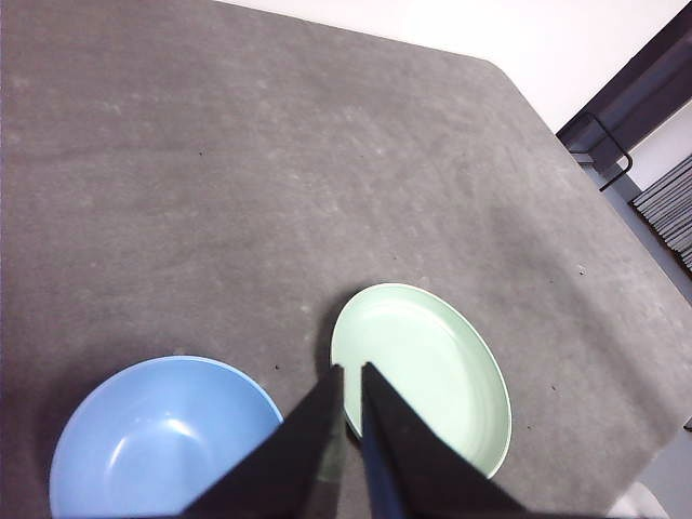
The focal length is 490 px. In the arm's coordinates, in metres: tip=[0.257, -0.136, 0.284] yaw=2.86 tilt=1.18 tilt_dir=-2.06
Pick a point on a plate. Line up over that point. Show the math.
Plate: pixel (427, 369)
Where the gripper would land: below the image
Error right in the image ≈ 0.206 m
Error up in the image ≈ 0.199 m
Image right, in the arm's axes = (cos(yaw), sin(yaw)) = (cos(2.86), sin(2.86)) = (-0.961, 0.278)
Image up, in the arm's axes = (-sin(yaw), cos(yaw)) = (-0.278, -0.961)
Move = error right × image right + error up × image up = 0.206 × (-0.961, 0.278) + 0.199 × (-0.278, -0.961) = (-0.253, -0.134) m
Target = tip + move = (0.257, -0.136) + (-0.253, -0.134) = (0.004, -0.270) m
Distance to move = √((-0.253)² + (-0.134)²) = 0.286 m
Lined up before the move (within 0.02 m)? 0.286 ≥ 0.02, so no
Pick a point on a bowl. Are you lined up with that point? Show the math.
Bowl: pixel (163, 438)
Where the gripper would land: below the image
Error right in the image ≈ -0.022 m
Error up in the image ≈ 0.083 m
Image right, in the arm's axes = (cos(yaw), sin(yaw)) = (cos(2.86), sin(2.86)) = (-0.961, 0.278)
Image up, in the arm's axes = (-sin(yaw), cos(yaw)) = (-0.278, -0.961)
Move = error right × image right + error up × image up = -0.022 × (-0.961, 0.278) + 0.083 × (-0.278, -0.961) = (-0.002, -0.086) m
Target = tip + move = (0.257, -0.136) + (-0.002, -0.086) = (0.255, -0.222) m
Distance to move = √((-0.002)² + (-0.086)²) = 0.086 m
Lined up (within 0.02 m)? 0.086 ≥ 0.02, so no
